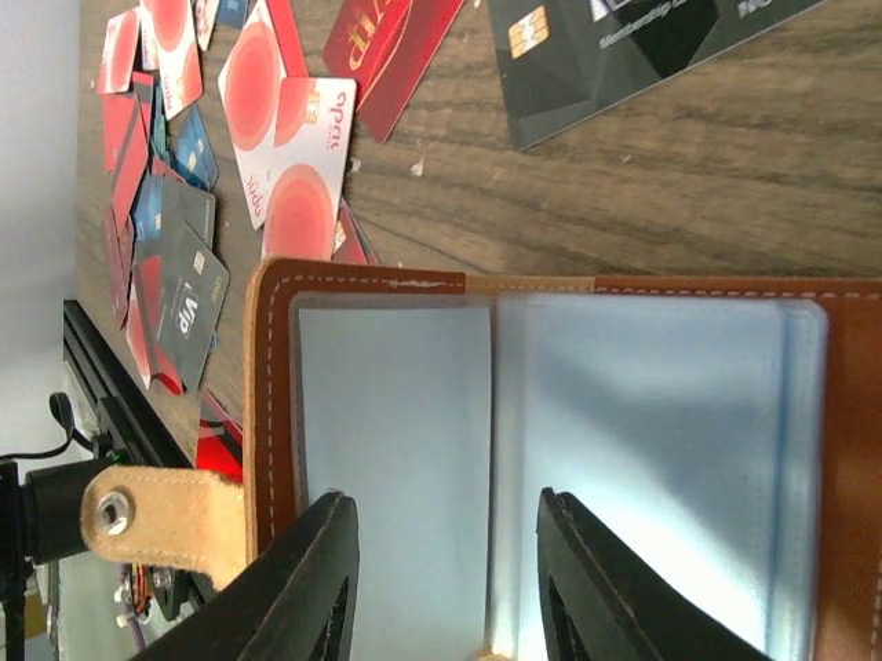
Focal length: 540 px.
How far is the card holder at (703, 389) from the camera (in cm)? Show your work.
Actual span: about 8.3 cm
Edge pixels: (301, 477), (817, 477)
Apparent span = 817 - 301 = 516 px
Depth = focal length * actual span / apparent span = 540 * 8.3 / 516 = 8.7 cm
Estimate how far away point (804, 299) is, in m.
0.085
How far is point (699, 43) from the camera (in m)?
0.105
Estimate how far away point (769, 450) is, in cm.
8.5
